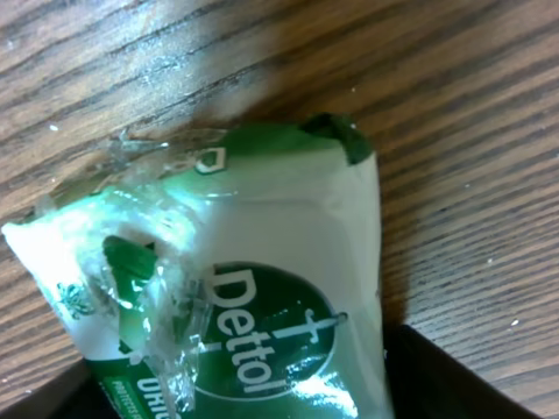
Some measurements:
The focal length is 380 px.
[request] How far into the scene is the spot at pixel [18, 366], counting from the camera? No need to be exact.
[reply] It's 10 cm away.
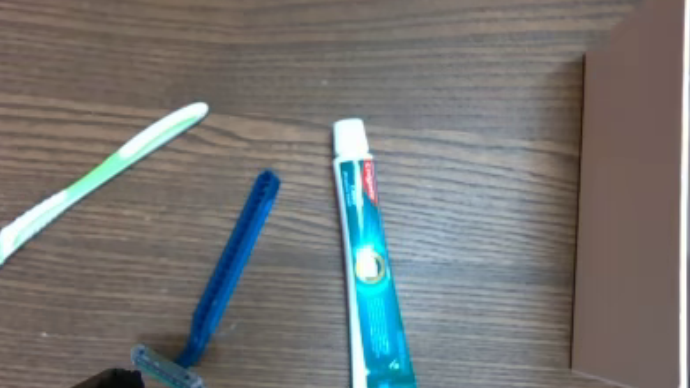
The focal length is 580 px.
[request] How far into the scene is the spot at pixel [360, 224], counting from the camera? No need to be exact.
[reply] It's 29 cm away.
